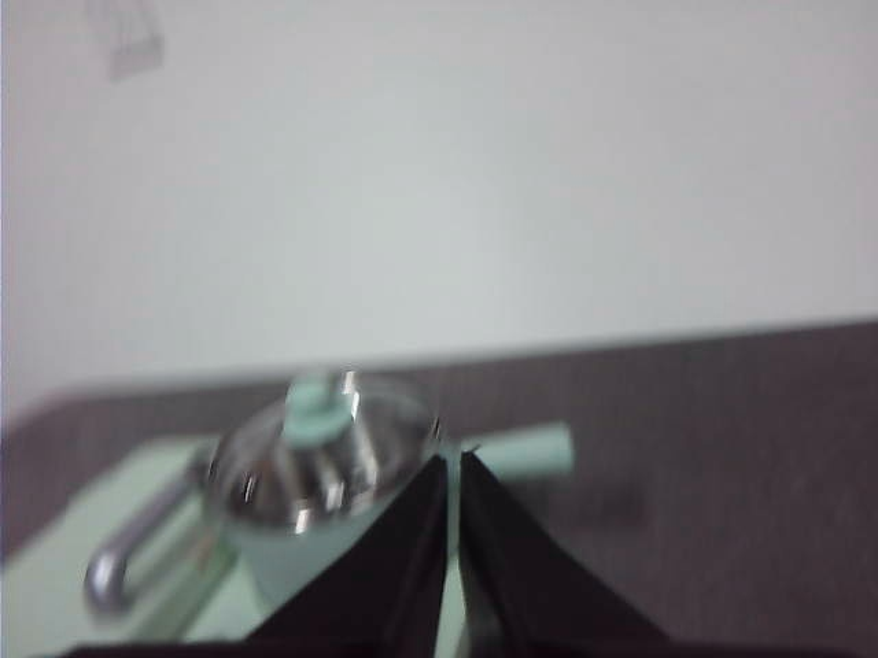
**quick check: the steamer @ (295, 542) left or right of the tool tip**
I'm going with left.

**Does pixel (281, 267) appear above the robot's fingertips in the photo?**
Yes.

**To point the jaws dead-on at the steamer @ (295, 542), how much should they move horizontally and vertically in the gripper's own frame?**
Move 3.4 in to the left and 6.6 in down.

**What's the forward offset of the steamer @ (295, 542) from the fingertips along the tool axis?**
About 7.0 in, forward only.

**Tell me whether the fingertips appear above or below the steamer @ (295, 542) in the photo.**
The fingertips appear above the steamer @ (295, 542) in the photo.

